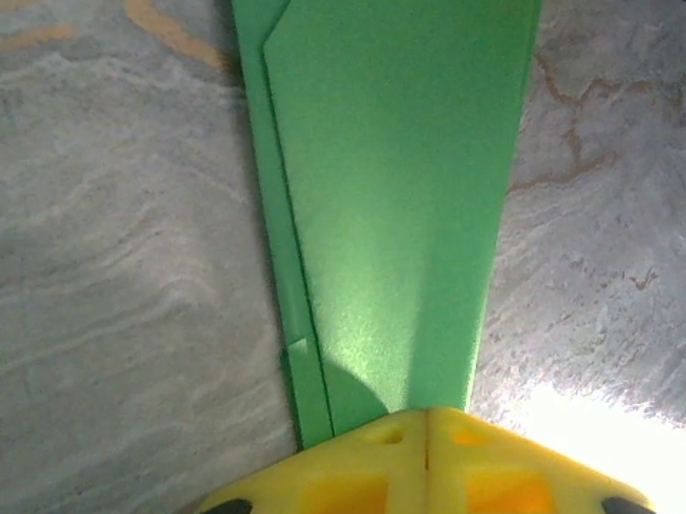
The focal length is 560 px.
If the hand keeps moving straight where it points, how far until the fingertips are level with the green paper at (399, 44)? Approximately 1.3cm.
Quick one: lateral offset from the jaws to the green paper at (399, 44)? It comes to 0.4cm to the left.
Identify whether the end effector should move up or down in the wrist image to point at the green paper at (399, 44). I'd say up.
